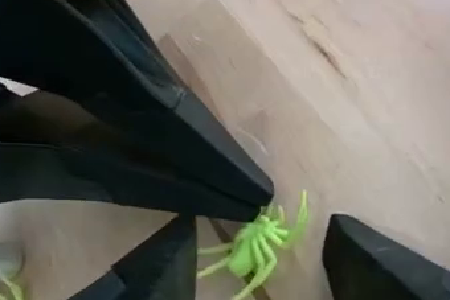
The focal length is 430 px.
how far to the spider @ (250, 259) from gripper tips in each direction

left by 0.6 centimetres; down by 0.6 centimetres; back by 0.0 centimetres

